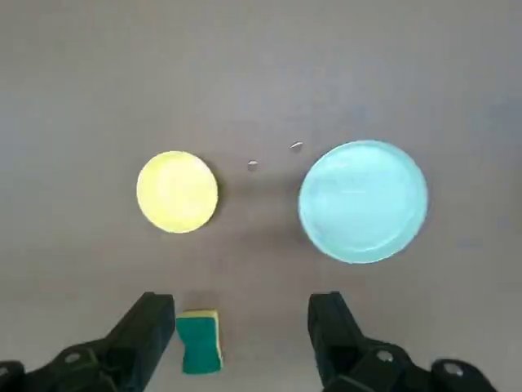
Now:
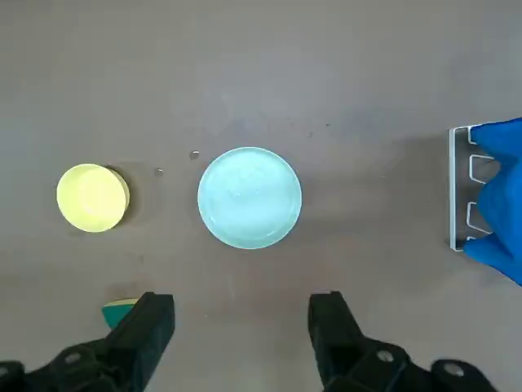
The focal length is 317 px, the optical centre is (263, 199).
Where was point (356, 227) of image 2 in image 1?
[488, 242]
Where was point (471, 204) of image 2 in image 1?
out of view
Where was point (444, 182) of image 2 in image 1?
out of view
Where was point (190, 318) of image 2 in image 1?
[276, 336]
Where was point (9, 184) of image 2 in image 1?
[85, 174]
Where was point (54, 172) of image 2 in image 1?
[134, 162]
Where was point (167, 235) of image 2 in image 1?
[258, 240]
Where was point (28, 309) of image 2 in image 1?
[97, 314]
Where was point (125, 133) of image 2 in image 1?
[218, 119]
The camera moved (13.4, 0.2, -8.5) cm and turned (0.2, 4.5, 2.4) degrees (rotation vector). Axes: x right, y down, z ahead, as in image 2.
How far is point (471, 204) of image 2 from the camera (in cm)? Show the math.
Match in image 1: out of view, so can't triangulate
Depth ≈ 56.9 cm
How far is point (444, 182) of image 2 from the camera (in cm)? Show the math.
Match in image 1: out of view, so can't triangulate
Depth ≈ 57.0 cm
